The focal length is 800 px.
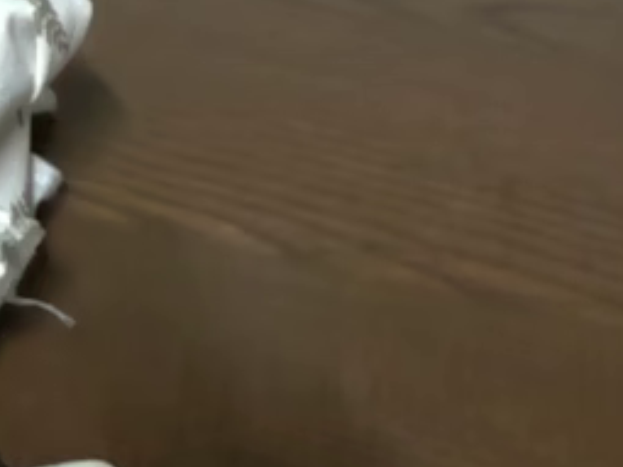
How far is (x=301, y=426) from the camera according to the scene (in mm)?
269

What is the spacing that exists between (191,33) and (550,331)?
24.8cm

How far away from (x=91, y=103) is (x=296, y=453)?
0.670 feet

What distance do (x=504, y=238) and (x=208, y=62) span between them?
179mm

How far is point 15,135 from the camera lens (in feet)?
0.91

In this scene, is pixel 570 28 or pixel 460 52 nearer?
pixel 460 52

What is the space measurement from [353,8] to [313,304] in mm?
241

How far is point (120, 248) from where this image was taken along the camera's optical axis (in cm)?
31.3

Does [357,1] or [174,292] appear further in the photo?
[357,1]

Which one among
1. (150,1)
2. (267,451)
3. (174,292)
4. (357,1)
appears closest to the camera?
(267,451)

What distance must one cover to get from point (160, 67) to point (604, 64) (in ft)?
0.86

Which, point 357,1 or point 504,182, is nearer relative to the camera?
point 504,182

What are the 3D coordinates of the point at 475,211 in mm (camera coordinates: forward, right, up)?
(363, 72, 10)

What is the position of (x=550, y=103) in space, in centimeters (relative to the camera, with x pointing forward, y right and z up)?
(44.0, 12.8, 7.0)

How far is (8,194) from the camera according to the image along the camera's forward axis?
26.8cm

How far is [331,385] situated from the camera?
0.28 metres

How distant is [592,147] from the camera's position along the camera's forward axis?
415mm

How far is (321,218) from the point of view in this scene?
1.129 feet

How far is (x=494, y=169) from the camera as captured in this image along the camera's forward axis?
38.8 cm

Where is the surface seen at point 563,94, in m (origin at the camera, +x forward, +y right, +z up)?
(0.449, 0.137, 0.077)

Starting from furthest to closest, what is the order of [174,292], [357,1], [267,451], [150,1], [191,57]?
1. [357,1]
2. [150,1]
3. [191,57]
4. [174,292]
5. [267,451]

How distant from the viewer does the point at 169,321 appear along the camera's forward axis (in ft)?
0.95

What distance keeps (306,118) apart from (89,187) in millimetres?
116
